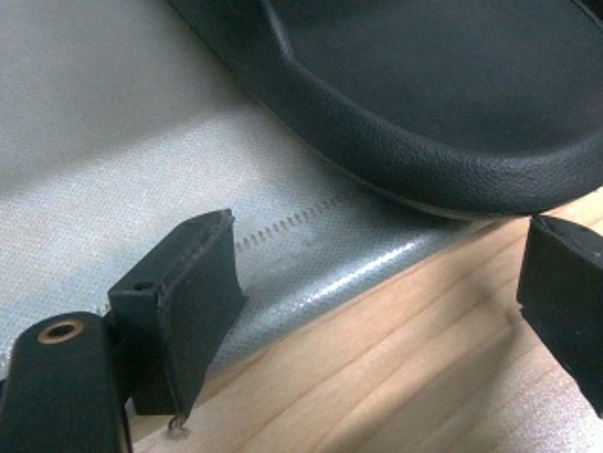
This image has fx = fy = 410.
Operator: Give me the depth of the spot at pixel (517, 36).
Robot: 105 mm
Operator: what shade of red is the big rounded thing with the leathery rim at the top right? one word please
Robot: black
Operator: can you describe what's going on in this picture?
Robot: it's a close-up looking down past two gripper fingers at the lower left and right edges. a grey textured sheet with a line of small marks covers the left side, and a big rounded object with a raised, leathery-looking rim sits at the top right. some of the surface underneath shows along the bottom right.
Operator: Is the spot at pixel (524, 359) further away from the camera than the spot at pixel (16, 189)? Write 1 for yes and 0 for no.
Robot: 0
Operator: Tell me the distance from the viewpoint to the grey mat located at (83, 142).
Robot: 140 mm
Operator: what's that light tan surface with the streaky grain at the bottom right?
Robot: it's a wooden or wood-look surface, probably a tabletop.
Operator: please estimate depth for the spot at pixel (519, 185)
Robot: 83 mm
